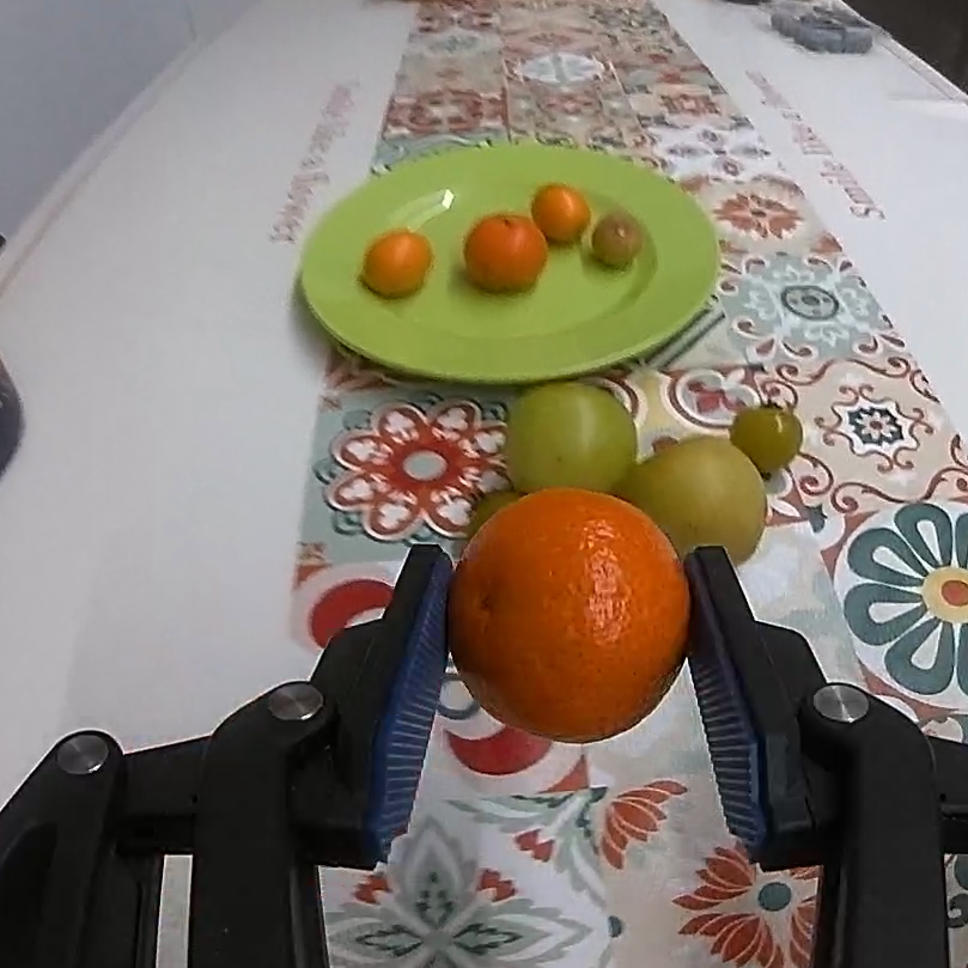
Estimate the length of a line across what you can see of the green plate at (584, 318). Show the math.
Real size: about 21.6 cm
Edges: (302, 263), (718, 263)
Size in pixels = 718 - 302 = 416 px
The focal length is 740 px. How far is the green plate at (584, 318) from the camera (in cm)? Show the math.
Distance from the camera = focal length * real size / size in pixels = 740 * 21.6 / 416 = 38.4 cm
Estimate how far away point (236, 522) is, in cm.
27.2
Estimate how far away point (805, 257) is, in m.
0.41
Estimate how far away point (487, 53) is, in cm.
67.3
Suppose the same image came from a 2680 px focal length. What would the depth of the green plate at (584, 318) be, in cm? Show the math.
Distance from the camera = focal length * real size / size in pixels = 2680 * 21.6 / 416 = 139.2 cm
